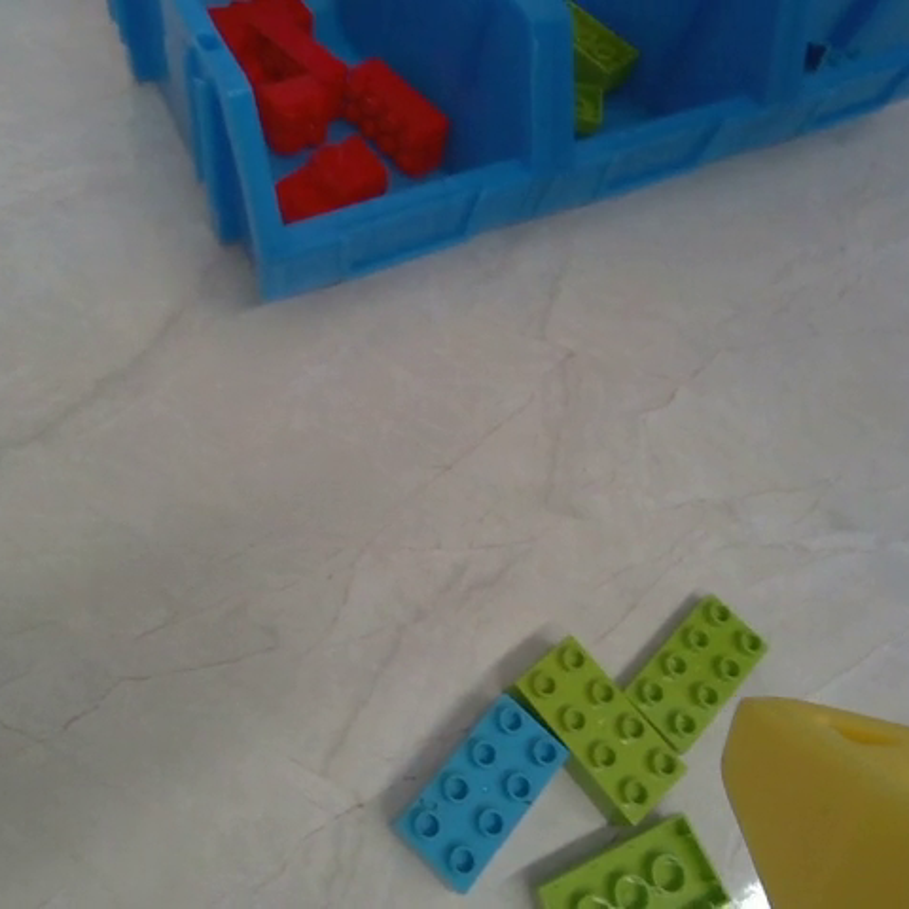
Question: Give an estimate of the overall length of the red lego at (392,114). In inches, please.
Answer: 2.7 inches

Question: Tell me if the red lego at (392,114) would slide into a 0.8 inches opening without touching the sides. (yes/no)
Answer: no

Question: Grasp planning: width of the blue brick at (468,809)? In inches, please.
Answer: 1.2 inches

Question: How much does the blue brick at (468,809) measure along its longest side? In inches, please.
Answer: 2.5 inches

Question: What's the depth of the crosswise green brick at (658,870) in this frame? In inches, please.
Answer: 10.5 inches

